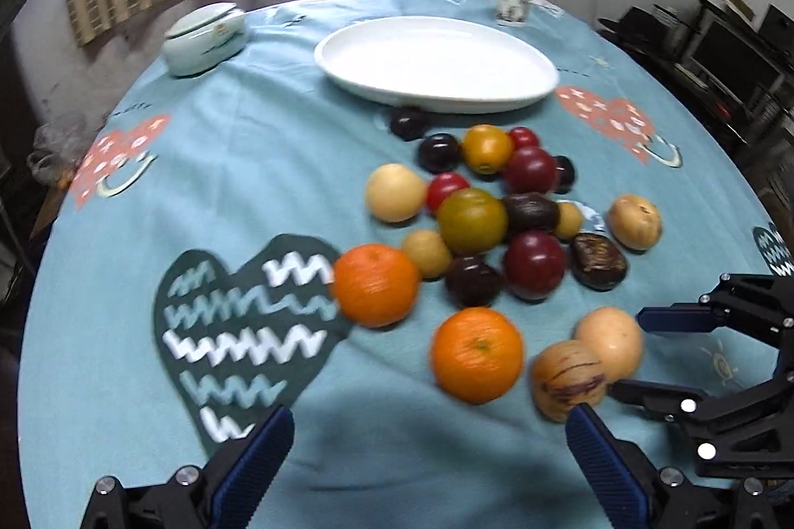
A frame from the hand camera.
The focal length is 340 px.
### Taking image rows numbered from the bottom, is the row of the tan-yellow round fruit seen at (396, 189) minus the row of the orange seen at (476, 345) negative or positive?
positive

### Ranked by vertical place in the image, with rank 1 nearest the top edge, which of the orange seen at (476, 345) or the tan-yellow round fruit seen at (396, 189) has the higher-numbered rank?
the orange

